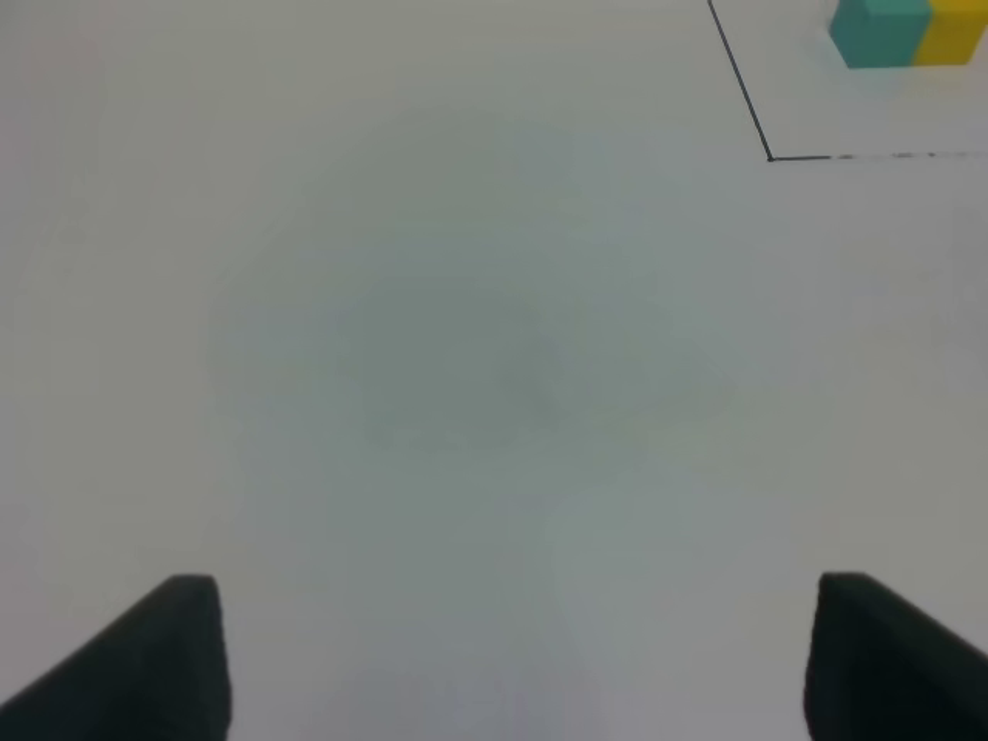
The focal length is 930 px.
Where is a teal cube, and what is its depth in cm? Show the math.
Location: (872, 31)
Edges: (831, 33), (923, 33)
Apparent size = 923 − 831 = 92 px
Actual size ≈ 5.5 cm
Depth = focal length × actual size / apparent size = 930 × 5.5 / 92 = 55.6 cm
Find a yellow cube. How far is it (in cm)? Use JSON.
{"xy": [951, 37], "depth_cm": 56.7}
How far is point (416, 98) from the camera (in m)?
0.549
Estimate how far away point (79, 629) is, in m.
0.352
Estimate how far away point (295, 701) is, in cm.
33.9
